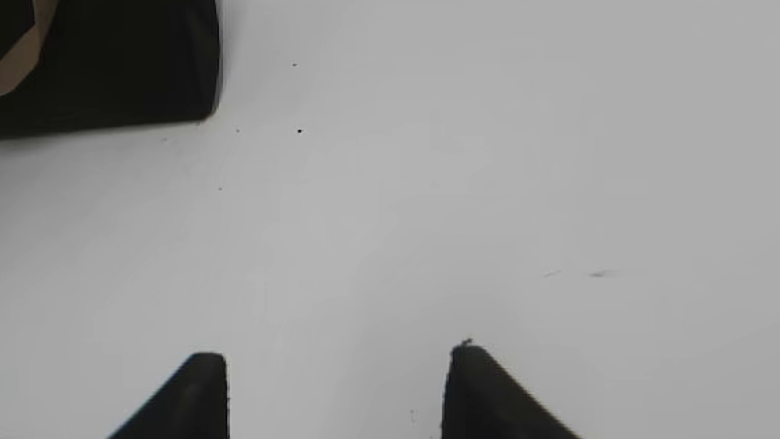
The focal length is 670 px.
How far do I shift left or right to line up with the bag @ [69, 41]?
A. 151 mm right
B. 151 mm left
B.
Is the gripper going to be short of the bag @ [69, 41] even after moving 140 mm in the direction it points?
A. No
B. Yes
B.
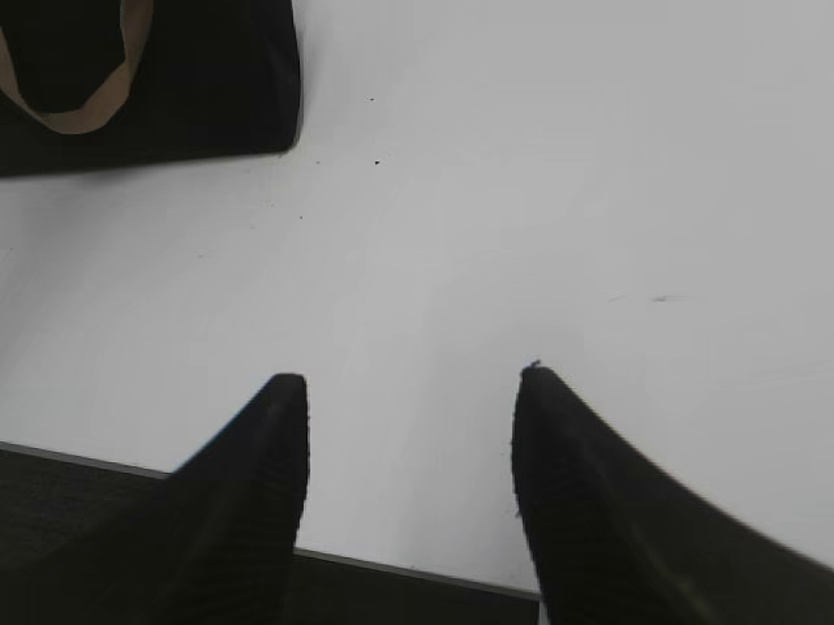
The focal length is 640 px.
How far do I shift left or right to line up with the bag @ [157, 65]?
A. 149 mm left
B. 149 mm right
A.
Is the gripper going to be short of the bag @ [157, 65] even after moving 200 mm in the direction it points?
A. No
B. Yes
B.
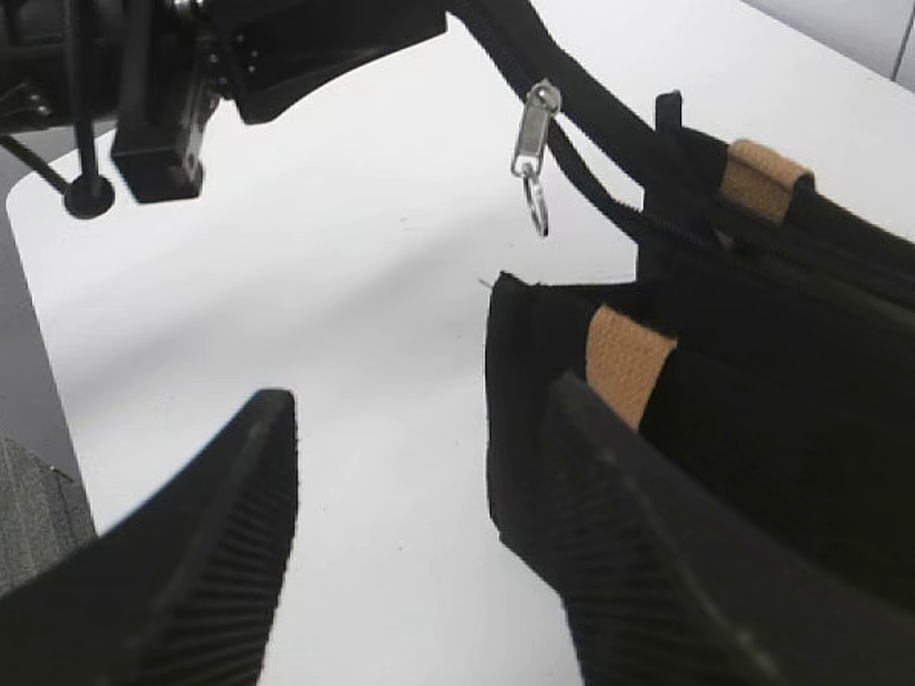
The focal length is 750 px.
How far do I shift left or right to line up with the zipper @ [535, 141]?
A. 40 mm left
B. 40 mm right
B.
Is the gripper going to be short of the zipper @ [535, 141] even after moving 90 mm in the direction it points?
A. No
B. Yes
B.
